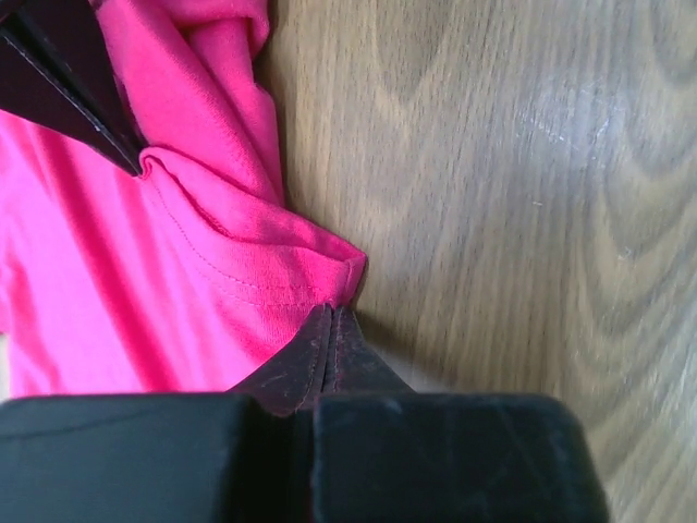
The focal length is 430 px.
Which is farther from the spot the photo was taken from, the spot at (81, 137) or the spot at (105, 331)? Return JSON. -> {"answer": "spot at (105, 331)"}
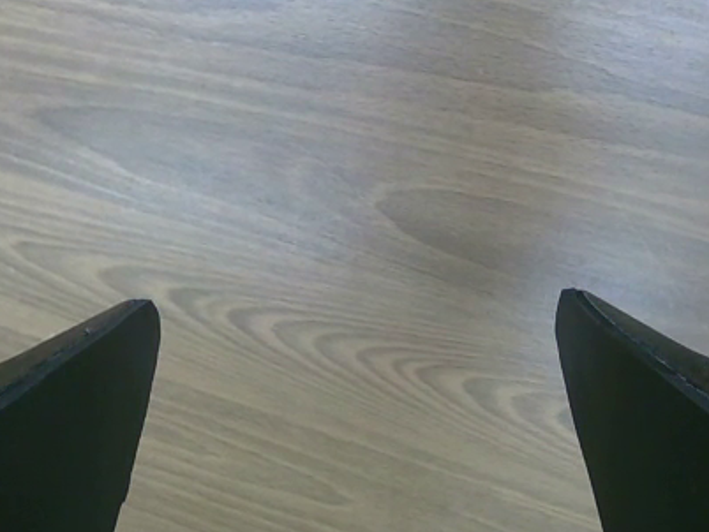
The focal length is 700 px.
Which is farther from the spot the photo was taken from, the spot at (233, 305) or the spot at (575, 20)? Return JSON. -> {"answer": "spot at (233, 305)"}
